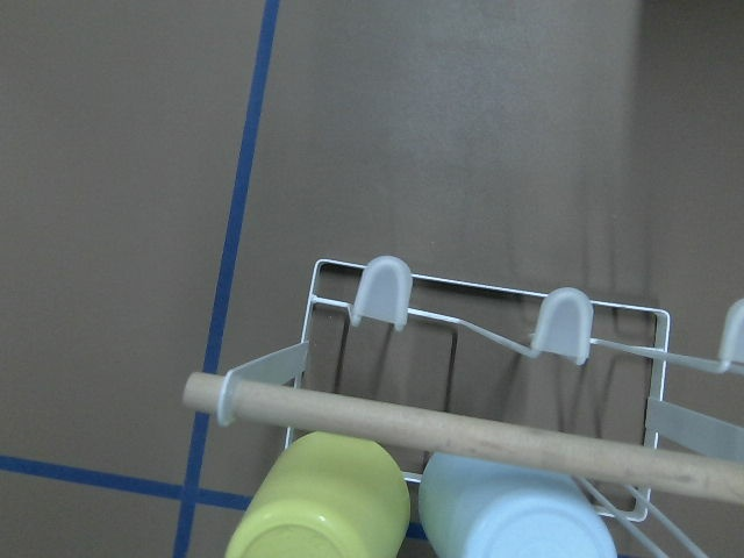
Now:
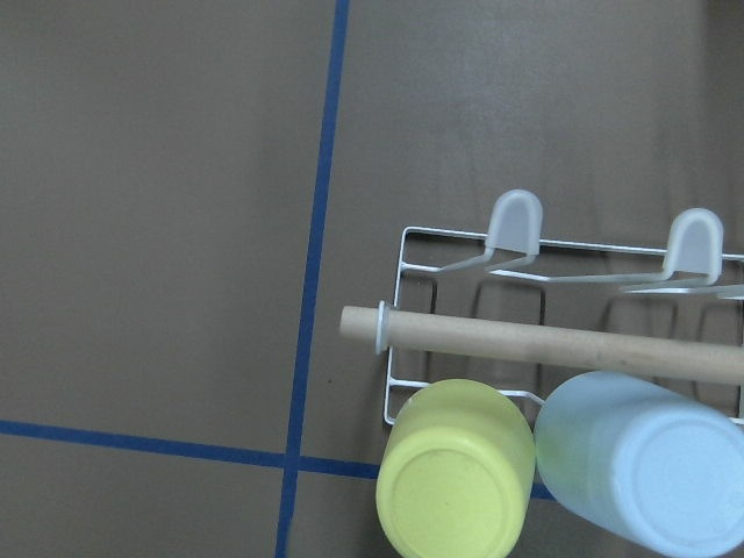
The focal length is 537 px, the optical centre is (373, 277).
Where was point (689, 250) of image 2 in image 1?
[558, 331]
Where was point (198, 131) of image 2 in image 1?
[111, 144]
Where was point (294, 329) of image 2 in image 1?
[200, 357]
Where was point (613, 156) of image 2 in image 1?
[534, 197]
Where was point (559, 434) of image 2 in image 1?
[433, 499]
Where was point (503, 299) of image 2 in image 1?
[417, 337]
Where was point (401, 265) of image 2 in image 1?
[311, 298]
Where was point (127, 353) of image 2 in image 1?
[24, 373]
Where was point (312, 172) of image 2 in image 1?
[228, 194]
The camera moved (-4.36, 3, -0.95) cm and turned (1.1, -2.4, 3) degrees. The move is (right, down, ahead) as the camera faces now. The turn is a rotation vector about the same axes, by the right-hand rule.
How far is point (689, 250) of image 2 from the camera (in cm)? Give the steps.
In image 1: (558, 331)
Lens distortion: small
With the camera's turn undone = (558, 331) rotated by (-1.1, 2.4, -3) degrees = (587, 332)
Parallax in x = 587 - 689 = -102 px
Pixels from centre = 587 - 373 = 214 px
Depth = (focal length × move right - pixels from centre × move ahead) / parallax = (537 × (-4.36) - 214 × (-0.95)) / (-102) = (-2341.32 - (-203.3)) / (-102) = -2138.02 / (-102) = 21.0 cm
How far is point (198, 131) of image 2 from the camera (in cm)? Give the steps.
In image 1: (111, 144)
Lens distortion: small
With the camera's turn undone = (111, 144) rotated by (-1.1, 2.4, -3) degrees = (133, 170)
Parallax in x = 133 - 198 = -65 px
Pixels from centre = 133 - 373 = -240 px
Depth = (focal length × move right - pixels from centre × move ahead) / parallax = (537 × (-4.36) - (-240) × (-0.95)) / (-65) = (-2341.32 - 228) / (-65) = -2569.32 / (-65) = 39.5 cm
